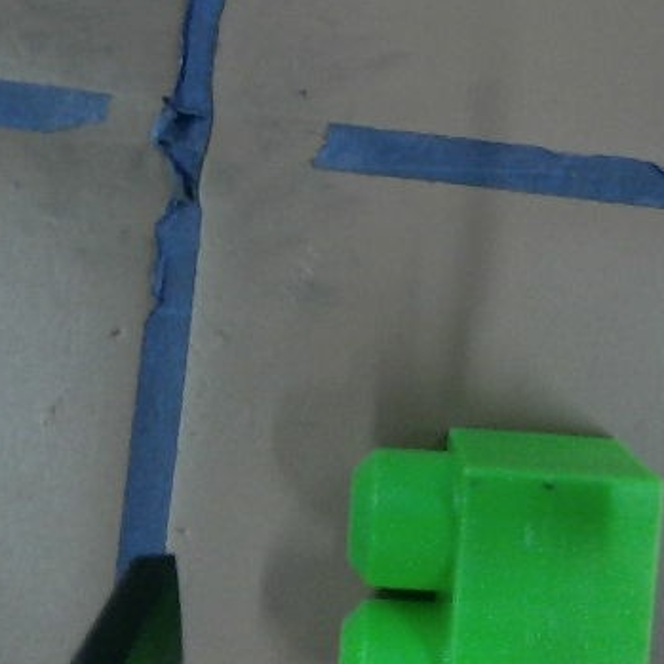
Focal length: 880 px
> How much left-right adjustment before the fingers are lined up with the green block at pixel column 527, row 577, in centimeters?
1.5 centimeters right, roughly.
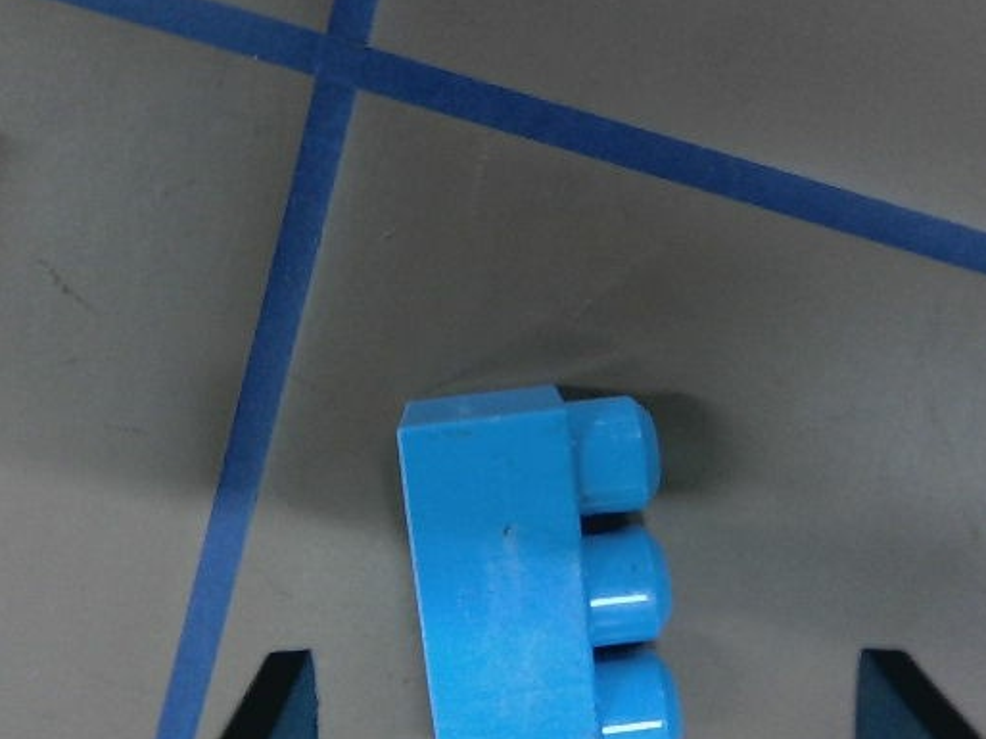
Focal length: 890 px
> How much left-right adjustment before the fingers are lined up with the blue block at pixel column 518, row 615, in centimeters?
1.4 centimeters left, roughly.
